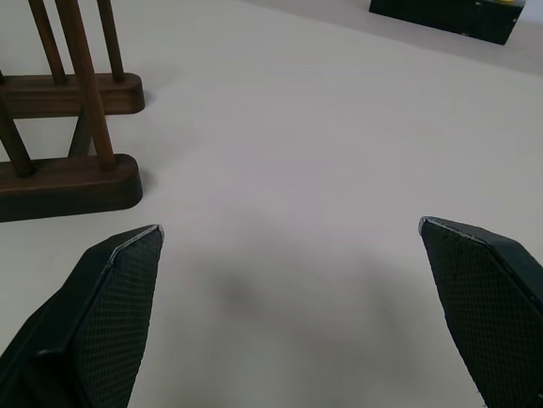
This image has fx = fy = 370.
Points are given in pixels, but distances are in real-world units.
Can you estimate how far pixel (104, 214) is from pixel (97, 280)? Roughly 133 mm in a straight line.
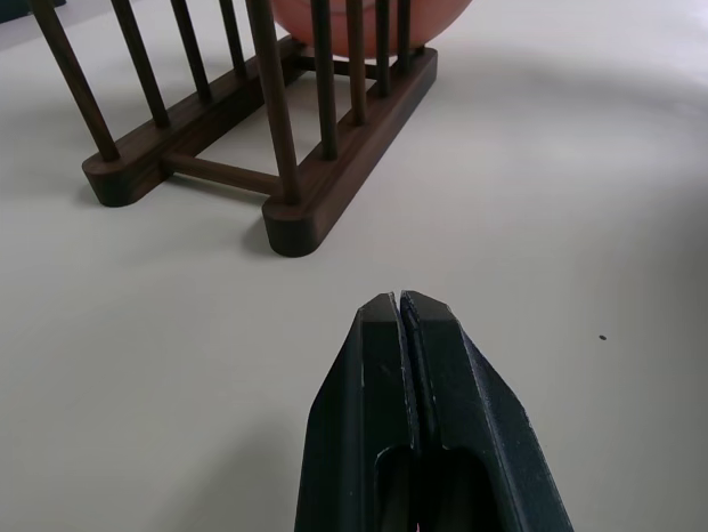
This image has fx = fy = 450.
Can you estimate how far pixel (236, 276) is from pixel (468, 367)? Roughly 140 mm in a straight line.
